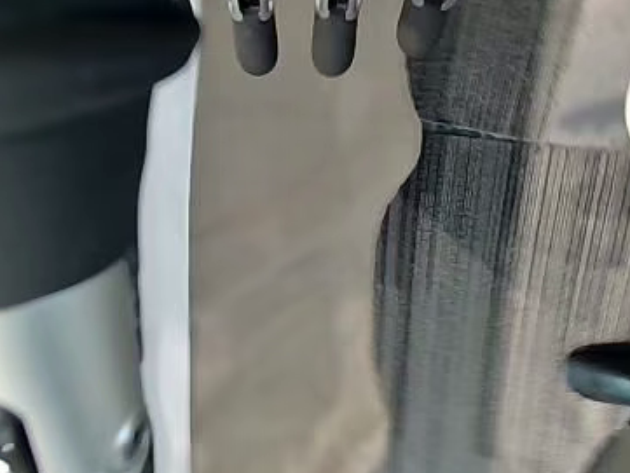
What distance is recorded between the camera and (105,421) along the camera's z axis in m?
0.075

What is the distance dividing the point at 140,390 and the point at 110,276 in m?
0.022

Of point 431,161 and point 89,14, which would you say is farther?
point 431,161

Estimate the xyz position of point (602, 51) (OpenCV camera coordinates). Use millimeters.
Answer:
(328, -211, 596)

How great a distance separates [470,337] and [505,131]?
291 mm

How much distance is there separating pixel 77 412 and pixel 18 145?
0.124 feet

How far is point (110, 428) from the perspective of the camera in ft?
0.249

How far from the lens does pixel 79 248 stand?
63 mm

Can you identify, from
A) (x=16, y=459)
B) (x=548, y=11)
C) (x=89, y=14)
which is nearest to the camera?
(x=89, y=14)

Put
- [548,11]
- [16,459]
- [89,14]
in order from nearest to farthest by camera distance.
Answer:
[89,14], [16,459], [548,11]

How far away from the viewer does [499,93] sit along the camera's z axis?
2.106ft

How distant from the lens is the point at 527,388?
764 millimetres

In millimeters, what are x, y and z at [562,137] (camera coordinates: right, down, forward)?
(300, -122, 642)

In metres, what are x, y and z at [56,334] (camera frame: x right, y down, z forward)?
(-0.032, 0.012, 0.065)

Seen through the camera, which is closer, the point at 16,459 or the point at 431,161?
the point at 16,459

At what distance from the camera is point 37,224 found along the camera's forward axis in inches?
2.27

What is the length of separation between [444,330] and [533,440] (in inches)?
8.08

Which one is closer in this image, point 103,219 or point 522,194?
point 103,219

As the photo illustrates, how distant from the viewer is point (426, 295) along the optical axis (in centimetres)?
75.1

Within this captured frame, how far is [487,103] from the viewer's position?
650 millimetres

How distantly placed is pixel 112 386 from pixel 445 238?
67.8 centimetres

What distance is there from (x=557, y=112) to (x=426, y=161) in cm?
16.4

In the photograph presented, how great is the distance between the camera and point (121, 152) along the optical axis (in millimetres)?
62
